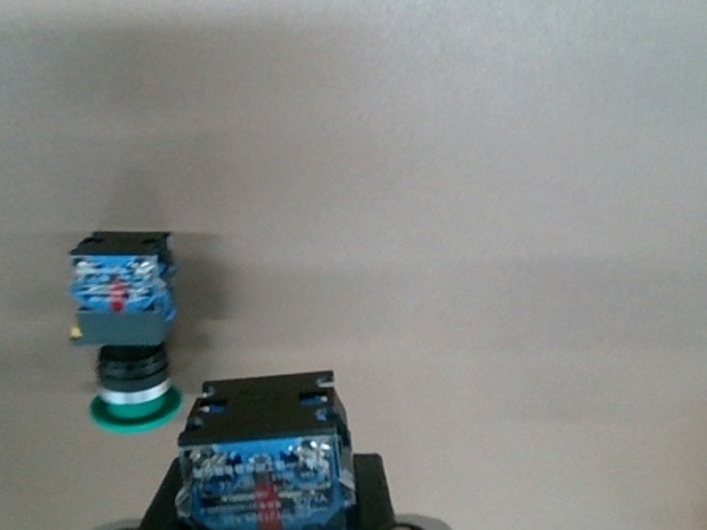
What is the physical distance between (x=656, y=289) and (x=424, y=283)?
10.1 cm

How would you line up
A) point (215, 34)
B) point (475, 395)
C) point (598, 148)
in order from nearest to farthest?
point (215, 34), point (598, 148), point (475, 395)

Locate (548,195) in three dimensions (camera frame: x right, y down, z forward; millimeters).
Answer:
(79, -28, 255)

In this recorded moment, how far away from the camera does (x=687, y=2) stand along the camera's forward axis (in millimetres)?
228

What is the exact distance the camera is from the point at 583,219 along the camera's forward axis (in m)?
0.260

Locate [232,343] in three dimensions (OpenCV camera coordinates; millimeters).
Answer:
(-55, 36, 276)

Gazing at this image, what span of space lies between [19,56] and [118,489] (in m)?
0.210

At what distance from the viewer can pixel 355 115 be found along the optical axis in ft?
0.784

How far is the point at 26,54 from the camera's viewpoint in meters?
0.224

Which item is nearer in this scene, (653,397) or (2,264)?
(2,264)

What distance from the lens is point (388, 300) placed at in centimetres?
27.1

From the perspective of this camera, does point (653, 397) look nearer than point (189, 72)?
No

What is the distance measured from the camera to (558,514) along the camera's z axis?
32.2 cm

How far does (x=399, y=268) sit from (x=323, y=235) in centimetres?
3.6

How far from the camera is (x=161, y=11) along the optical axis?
22.1cm

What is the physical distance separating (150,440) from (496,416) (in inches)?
6.59

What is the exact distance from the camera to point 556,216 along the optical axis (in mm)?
259
